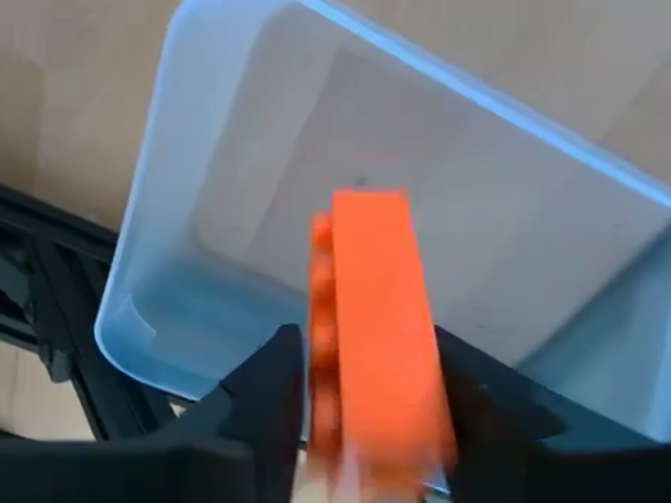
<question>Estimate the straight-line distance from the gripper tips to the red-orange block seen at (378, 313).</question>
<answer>2.5cm.</answer>
